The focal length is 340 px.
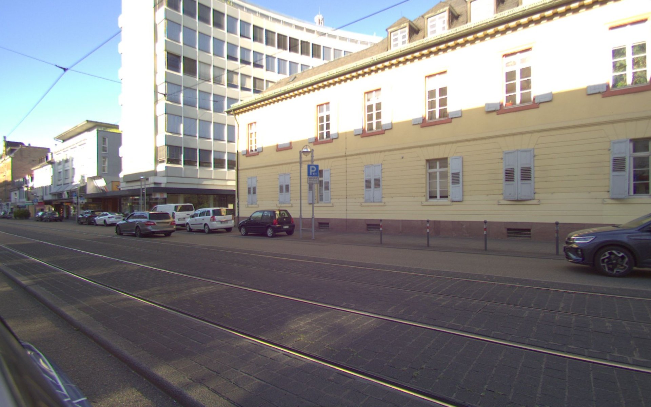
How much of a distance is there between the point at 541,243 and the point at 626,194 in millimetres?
3060

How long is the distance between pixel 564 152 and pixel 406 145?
21.6ft

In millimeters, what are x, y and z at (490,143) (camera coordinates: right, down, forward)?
(7362, -2464, 14692)

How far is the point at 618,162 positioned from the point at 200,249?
15119 mm

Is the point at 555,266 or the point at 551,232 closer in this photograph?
the point at 555,266

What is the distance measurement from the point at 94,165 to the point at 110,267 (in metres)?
50.0

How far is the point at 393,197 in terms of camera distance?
58.0ft

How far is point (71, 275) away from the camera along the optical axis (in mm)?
7533

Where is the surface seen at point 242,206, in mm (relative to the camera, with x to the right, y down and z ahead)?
(-6017, 267, 26104)

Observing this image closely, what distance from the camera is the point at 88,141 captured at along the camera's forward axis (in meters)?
50.6

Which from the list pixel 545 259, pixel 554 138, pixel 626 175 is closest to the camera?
pixel 545 259

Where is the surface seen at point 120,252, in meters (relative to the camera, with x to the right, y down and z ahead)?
(-6.67, 1.64, 11.31)

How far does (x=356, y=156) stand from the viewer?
63.0 ft

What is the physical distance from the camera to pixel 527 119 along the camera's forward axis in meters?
13.8

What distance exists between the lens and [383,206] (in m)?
18.1

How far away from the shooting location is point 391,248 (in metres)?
13.0

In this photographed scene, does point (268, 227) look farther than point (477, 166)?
Yes

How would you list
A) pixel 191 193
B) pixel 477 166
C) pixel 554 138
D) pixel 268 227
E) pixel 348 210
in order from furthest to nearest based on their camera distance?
pixel 191 193
pixel 348 210
pixel 268 227
pixel 477 166
pixel 554 138

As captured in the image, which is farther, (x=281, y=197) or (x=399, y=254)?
(x=281, y=197)

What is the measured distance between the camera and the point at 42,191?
2681 inches

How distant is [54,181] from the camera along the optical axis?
6291 cm

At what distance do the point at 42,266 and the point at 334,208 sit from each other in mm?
13994

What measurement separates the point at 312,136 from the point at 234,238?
25.4ft
